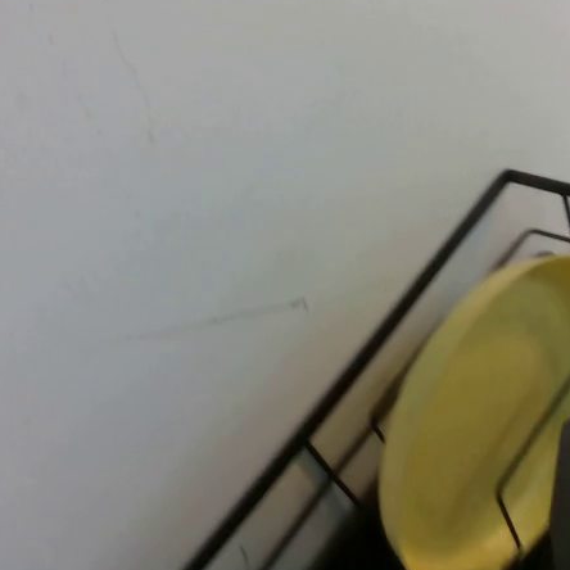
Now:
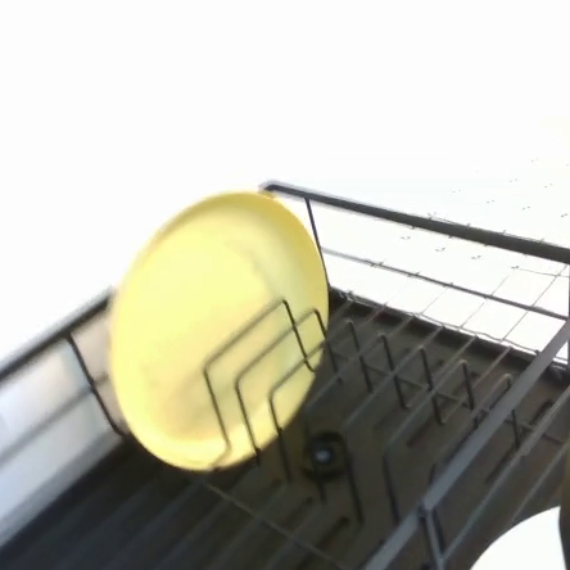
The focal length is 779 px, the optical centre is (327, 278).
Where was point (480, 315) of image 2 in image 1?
out of view
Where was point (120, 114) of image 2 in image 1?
[334, 172]
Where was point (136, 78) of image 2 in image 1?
[350, 118]
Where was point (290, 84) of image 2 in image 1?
[525, 41]
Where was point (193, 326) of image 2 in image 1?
[463, 435]
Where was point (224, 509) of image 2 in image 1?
out of view
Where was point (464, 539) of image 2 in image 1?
out of view
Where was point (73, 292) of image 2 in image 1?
[303, 394]
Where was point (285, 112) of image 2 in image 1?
[519, 80]
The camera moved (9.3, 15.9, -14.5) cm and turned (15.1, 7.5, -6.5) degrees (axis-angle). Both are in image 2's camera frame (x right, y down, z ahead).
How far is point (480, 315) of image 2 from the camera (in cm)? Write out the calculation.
Match in image 1: out of view, so can't triangulate
Depth by eye ~ 65.9 cm
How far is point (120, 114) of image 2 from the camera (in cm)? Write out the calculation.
Match in image 1: (334, 172)
Lens distortion: small
Without the rotation = (334, 172) rotated by (-15.1, -7.5, 6.5) degrees = (232, 374)
Parallax in y = 374 - 114 = 260 px
Pixels from centre = 374 - 278 = 96 px
Depth = (focal length * move down - pixels from centre * move ahead) / parallax = (779 * 15.9 - 96 * (-14.5)) / 260 = (12386.1 - (-1392)) / 260 = 13778.1 / 260 = 53.0 cm
